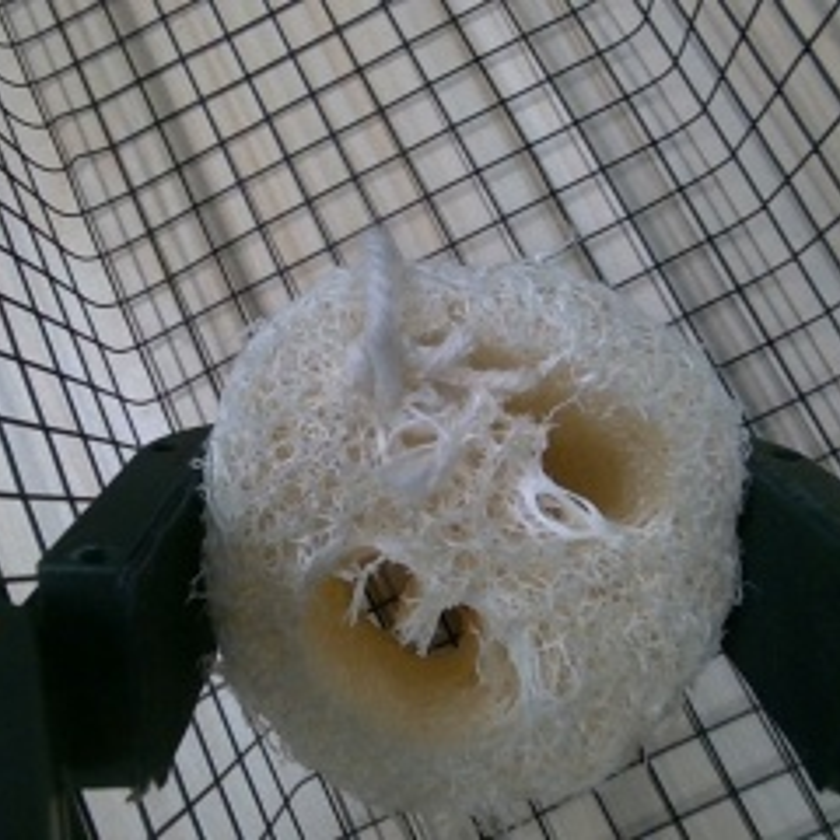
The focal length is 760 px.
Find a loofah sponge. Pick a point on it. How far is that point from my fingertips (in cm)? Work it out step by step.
Where the fingertips would meet: at (447, 464), depth ≈ 11.2 cm
Loofah sponge: at (474, 470), depth ≈ 7.6 cm
Ahead = object depth - fingertip depth = 7.6 - 11.2 = -3.6 cm
Right of the fingertips ≈ 0.0 cm
Down from the fingertips ≈ -0.1 cm
Straight-line distance = sqrt(ahead^2 + right^2 + down^2) = sqrt((-3.6)^2 + 0.0^2 + (-0.1)^2) = 3.6 cm
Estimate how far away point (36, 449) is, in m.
0.18
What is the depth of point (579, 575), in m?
0.08
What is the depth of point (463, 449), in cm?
7.6
